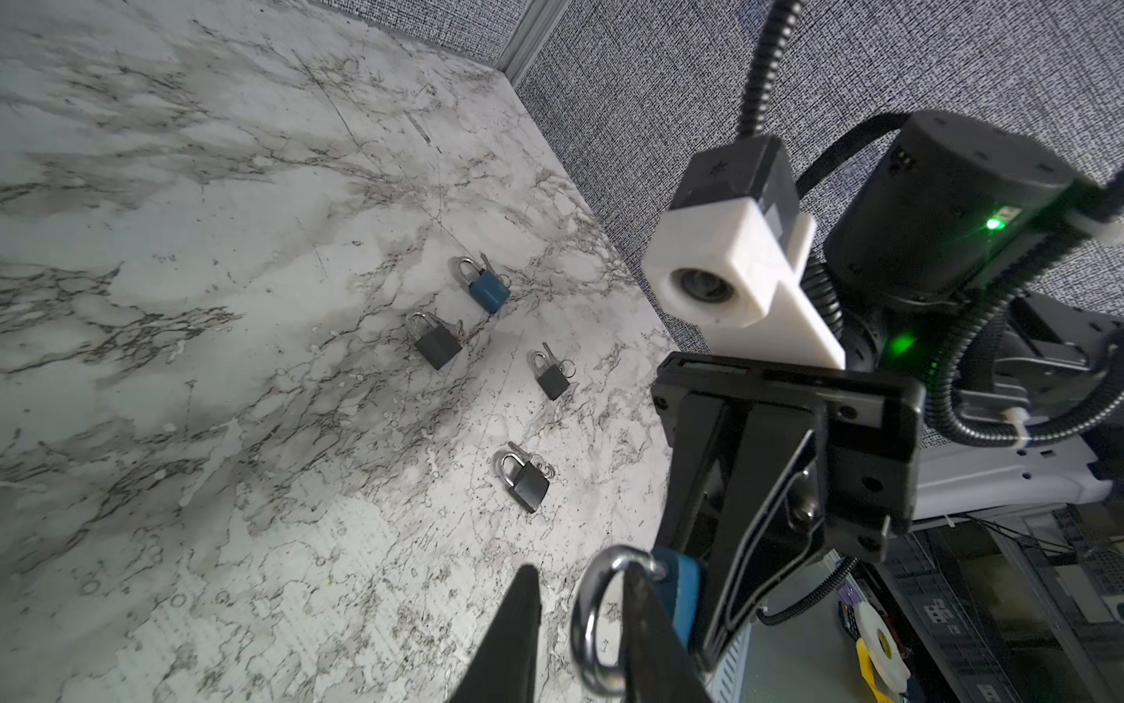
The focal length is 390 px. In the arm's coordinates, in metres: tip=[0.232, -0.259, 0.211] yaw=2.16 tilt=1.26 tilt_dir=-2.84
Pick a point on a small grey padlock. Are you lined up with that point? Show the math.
Small grey padlock: at (435, 343)
Going straight down, the gripper lands at: (575, 588)
Error right in the image ≈ 0.011 m (measured in the arm's xy plane; from this camera angle, the point appears left of the landing spot)
Error up in the image ≈ 0.205 m
Image right, in the arm's axes = (cos(yaw), sin(yaw)) = (cos(2.16), sin(2.16)) = (-0.556, 0.831)
Image up, in the arm's axes = (-sin(yaw), cos(yaw)) = (-0.831, -0.556)
Move = error right × image right + error up × image up = 0.011 × (-0.556, 0.831) + 0.205 × (-0.831, -0.556) = (-0.176, -0.105) m
Target = tip + move = (0.232, -0.259) + (-0.176, -0.105) = (0.056, -0.364) m
Distance to move = √((-0.176)² + (-0.105)²) = 0.205 m
Lined up (within 0.02 m)? 0.205 ≥ 0.02, so no
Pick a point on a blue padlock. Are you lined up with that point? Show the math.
Blue padlock: at (489, 291)
Going straight down, the gripper lands at: (575, 588)
Error right in the image ≈ 0.048 m (measured in the arm's xy plane; from this camera angle, the point appears left of the landing spot)
Error up in the image ≈ 0.290 m
Image right, in the arm's axes = (cos(yaw), sin(yaw)) = (cos(2.16), sin(2.16)) = (-0.556, 0.831)
Image up, in the arm's axes = (-sin(yaw), cos(yaw)) = (-0.831, -0.556)
Move = error right × image right + error up × image up = 0.048 × (-0.556, 0.831) + 0.290 × (-0.831, -0.556) = (-0.268, -0.121) m
Target = tip + move = (0.232, -0.259) + (-0.268, -0.121) = (-0.036, -0.380) m
Distance to move = √((-0.268)² + (-0.121)²) = 0.294 m
Lined up (within 0.02 m)? 0.294 ≥ 0.02, so no
